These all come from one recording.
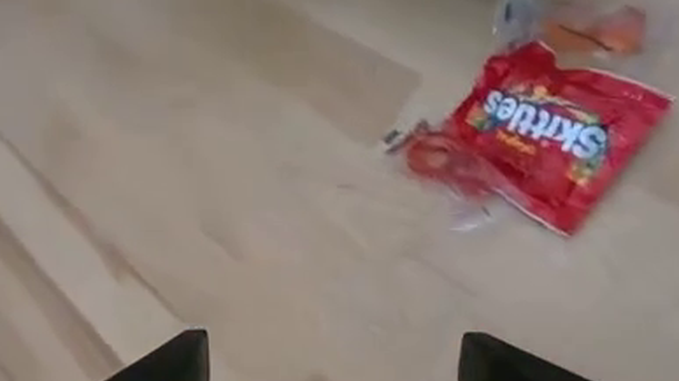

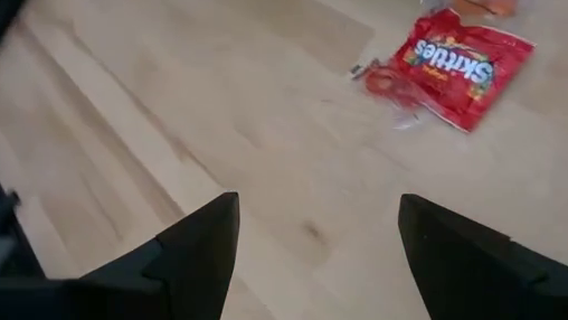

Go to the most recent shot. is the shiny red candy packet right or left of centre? right
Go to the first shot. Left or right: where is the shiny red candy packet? right
